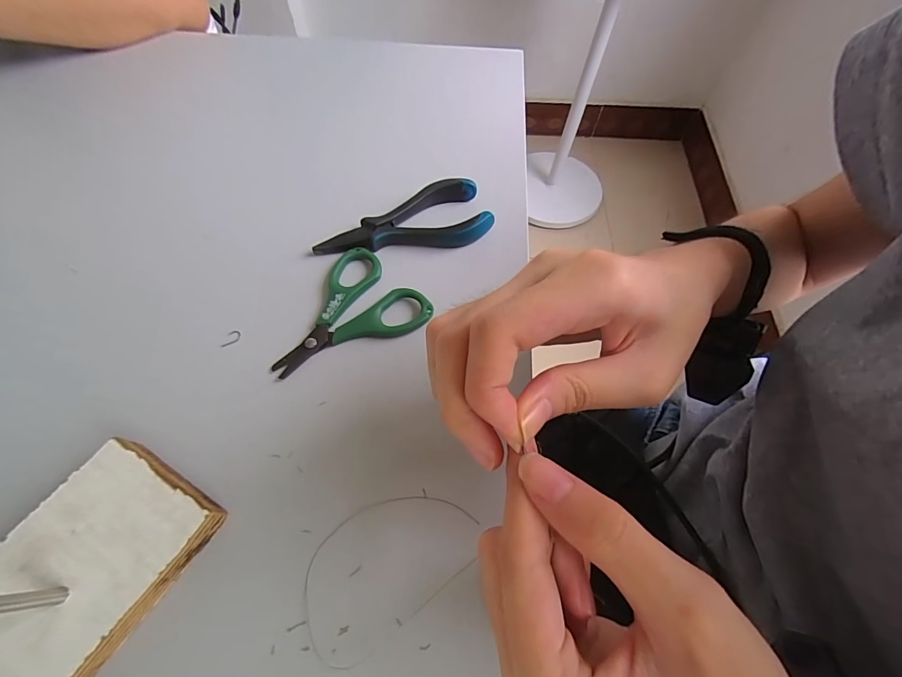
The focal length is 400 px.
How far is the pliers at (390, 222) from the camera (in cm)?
27.7
